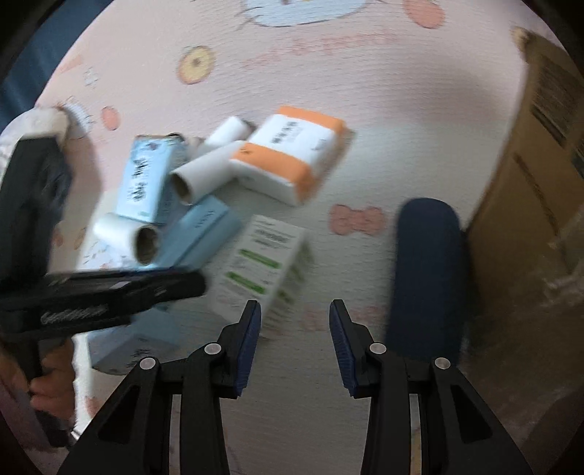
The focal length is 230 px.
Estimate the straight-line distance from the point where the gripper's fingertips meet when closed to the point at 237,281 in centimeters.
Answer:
6.0

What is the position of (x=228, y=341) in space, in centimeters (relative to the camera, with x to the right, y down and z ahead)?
(-2.6, 3.9, 8.3)

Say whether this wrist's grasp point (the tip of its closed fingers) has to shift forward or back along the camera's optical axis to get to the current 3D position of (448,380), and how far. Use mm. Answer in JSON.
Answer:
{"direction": "back", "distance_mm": 77}

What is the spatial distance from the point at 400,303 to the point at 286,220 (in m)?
0.136

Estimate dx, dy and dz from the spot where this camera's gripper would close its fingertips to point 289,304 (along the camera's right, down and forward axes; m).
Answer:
(-0.003, 0.013, 0.053)

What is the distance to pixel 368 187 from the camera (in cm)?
21.8

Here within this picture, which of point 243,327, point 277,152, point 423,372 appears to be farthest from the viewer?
point 277,152

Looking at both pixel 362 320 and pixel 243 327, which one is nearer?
pixel 243 327

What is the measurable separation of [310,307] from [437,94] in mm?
297

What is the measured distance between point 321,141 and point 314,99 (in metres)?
0.093

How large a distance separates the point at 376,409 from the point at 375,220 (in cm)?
17.5

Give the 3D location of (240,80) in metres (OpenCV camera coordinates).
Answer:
(-0.076, -0.247, 0.264)

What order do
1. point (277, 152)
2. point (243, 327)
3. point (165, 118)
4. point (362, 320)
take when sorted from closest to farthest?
point (243, 327) < point (362, 320) < point (277, 152) < point (165, 118)

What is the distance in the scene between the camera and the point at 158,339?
0.169 m

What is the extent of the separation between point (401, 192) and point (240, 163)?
0.560 ft

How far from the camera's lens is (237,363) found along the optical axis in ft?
0.230

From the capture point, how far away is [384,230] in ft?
0.636

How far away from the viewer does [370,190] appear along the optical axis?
21.6 centimetres

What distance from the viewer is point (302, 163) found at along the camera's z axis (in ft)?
0.683

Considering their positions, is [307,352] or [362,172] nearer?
[307,352]

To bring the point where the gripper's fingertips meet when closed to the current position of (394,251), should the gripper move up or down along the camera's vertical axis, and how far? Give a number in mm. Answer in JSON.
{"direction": "up", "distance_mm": 31}

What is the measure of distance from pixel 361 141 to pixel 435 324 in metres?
0.218

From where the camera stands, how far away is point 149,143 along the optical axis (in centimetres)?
19.2

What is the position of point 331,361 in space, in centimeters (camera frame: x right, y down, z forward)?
(3.2, 9.2, 15.8)

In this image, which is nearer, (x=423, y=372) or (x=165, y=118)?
(x=423, y=372)

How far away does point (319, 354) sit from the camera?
0.533ft

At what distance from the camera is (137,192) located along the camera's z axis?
199mm
